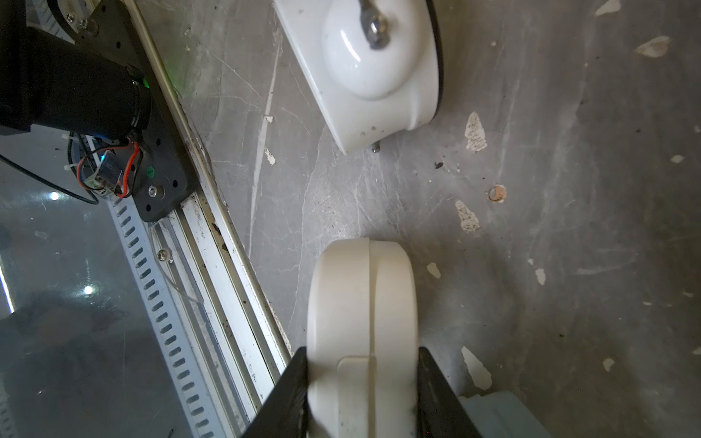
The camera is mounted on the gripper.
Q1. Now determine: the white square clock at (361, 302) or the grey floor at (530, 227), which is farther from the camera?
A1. the grey floor

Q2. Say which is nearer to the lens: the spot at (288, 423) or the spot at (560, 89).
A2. the spot at (288, 423)

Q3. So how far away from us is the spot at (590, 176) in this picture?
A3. 134 mm

